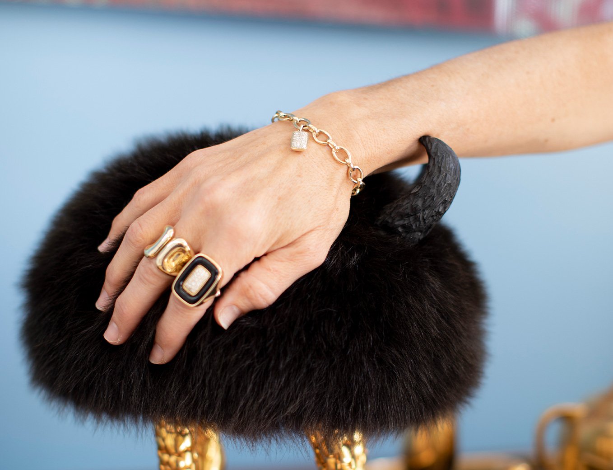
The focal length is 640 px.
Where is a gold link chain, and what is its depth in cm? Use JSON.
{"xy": [328, 142], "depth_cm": 35.2}
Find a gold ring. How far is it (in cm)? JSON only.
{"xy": [198, 280], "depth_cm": 31.0}
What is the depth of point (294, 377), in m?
0.31
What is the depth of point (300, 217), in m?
0.33
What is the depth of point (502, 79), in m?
0.42
